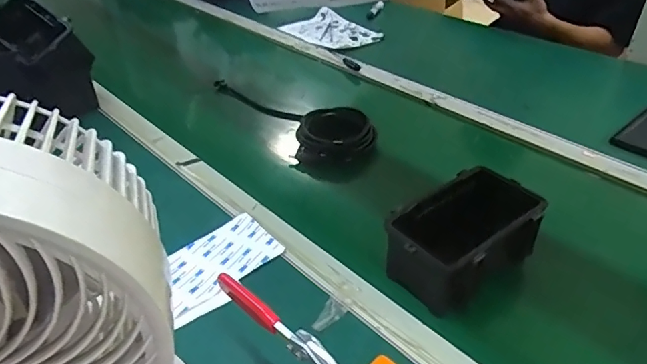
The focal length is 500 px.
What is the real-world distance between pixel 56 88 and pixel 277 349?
71.6 centimetres

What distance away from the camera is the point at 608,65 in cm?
104.8

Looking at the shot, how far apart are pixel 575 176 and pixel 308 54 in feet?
2.321

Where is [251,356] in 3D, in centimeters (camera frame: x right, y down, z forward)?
(-7.1, 17.2, 49.0)

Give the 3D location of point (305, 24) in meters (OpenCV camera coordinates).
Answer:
(-0.049, -0.417, 1.312)

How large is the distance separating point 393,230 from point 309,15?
37.98 inches

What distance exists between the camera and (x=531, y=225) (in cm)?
54.9

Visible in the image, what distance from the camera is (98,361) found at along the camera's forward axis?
0.269 m

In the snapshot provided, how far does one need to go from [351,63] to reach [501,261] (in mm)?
624

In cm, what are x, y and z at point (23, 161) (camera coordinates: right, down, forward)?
(-14.9, -1.0, 24.6)

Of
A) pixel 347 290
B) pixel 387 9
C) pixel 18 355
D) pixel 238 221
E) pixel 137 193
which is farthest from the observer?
pixel 387 9

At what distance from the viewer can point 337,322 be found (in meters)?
0.523

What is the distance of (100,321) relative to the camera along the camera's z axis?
0.842 feet

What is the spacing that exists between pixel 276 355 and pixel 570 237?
0.981m

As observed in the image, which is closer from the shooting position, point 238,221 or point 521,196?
point 521,196

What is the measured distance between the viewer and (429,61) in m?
1.266

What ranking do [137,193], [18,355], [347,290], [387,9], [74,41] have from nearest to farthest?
[18,355], [137,193], [347,290], [74,41], [387,9]

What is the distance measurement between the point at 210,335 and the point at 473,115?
0.595 meters

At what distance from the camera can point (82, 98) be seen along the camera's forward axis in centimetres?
100.8

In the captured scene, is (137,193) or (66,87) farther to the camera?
(66,87)

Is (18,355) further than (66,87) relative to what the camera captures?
No

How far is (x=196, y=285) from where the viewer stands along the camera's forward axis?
56.7 cm

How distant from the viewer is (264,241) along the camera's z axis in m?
0.622
